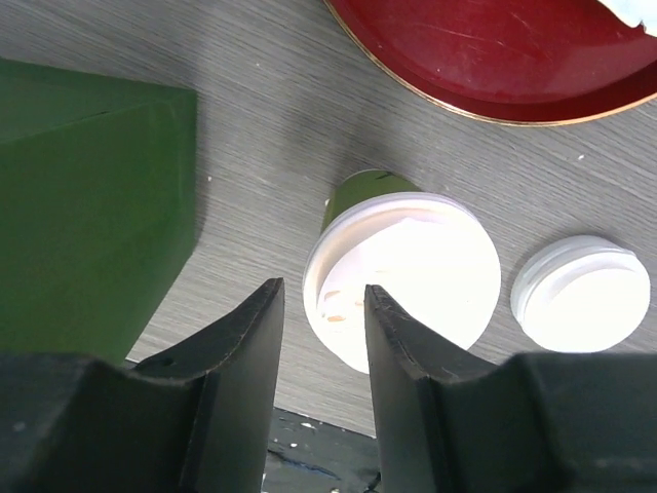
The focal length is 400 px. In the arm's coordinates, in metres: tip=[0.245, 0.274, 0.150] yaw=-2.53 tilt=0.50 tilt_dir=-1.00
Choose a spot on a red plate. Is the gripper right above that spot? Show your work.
Red plate: at (520, 62)
Going straight down, the gripper lands at: (322, 273)
Offset right in the picture ~ 0.120 m
Offset up in the picture ~ 0.087 m
Picture right, in the arm's axes = (cos(yaw), sin(yaw)) = (cos(-2.53), sin(-2.53)) = (-0.819, -0.574)
Picture up, in the arm's axes = (-sin(yaw), cos(yaw)) = (0.574, -0.819)
Move = offset right * picture right + offset up * picture up = 0.120 * (-0.819, -0.574) + 0.087 * (0.574, -0.819) = (-0.048, -0.140) m
Target = tip + move = (0.245, 0.274) + (-0.048, -0.140) = (0.197, 0.134) m
Distance to move = sqrt((-0.048)**2 + (-0.140)**2) = 0.148 m
Lined up (within 0.02 m)? 0.148 >= 0.02, so no
